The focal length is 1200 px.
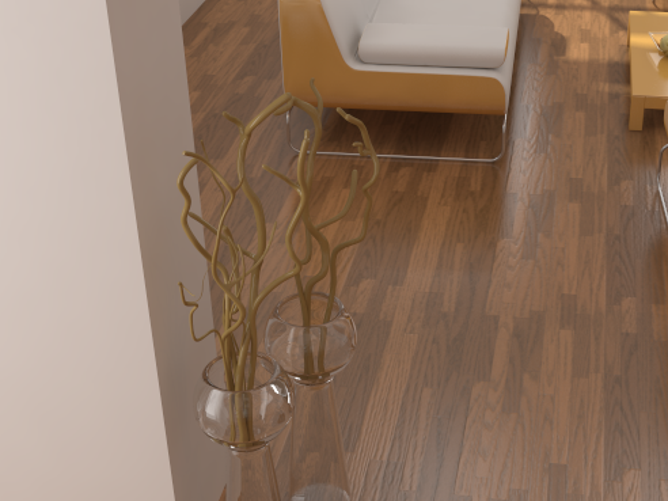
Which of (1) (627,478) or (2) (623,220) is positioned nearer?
(1) (627,478)

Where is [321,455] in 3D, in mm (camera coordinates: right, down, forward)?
(-28, 463, 2727)

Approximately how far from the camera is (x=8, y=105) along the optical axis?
2161 millimetres

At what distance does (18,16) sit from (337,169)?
2419 millimetres

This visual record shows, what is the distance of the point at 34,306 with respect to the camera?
237cm

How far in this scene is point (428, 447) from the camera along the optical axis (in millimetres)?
3022

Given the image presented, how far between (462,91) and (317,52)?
54 cm

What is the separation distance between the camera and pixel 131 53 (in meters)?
2.15

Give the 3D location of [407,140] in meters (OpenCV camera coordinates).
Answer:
(0.29, -0.42, 4.62)

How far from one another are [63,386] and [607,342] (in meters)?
1.61

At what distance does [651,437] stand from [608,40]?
9.62ft

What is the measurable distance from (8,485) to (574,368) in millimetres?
1516

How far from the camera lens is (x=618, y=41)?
5492 mm

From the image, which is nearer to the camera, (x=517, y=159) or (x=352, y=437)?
(x=352, y=437)

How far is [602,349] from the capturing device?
3.36 meters

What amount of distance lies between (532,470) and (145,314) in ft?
3.66

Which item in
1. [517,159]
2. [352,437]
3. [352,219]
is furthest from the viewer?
[517,159]

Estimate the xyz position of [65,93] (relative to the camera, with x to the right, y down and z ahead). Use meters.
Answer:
(-0.46, -0.27, 2.12)

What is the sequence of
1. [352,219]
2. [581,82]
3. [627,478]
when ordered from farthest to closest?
[581,82]
[352,219]
[627,478]

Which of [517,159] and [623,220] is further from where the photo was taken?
[517,159]

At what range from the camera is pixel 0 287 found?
237 cm

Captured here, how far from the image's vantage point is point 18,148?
7.22 feet

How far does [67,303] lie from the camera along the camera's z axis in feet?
7.73
